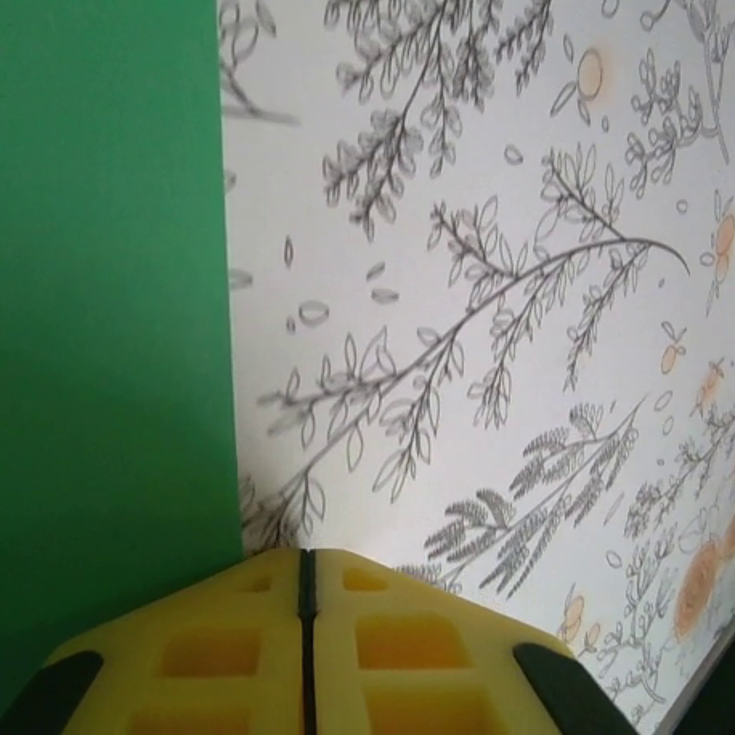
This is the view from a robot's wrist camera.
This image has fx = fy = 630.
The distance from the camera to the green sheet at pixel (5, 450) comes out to 6.2 centimeters.
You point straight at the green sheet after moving 3.1 centimeters left and 3.6 centimeters up.
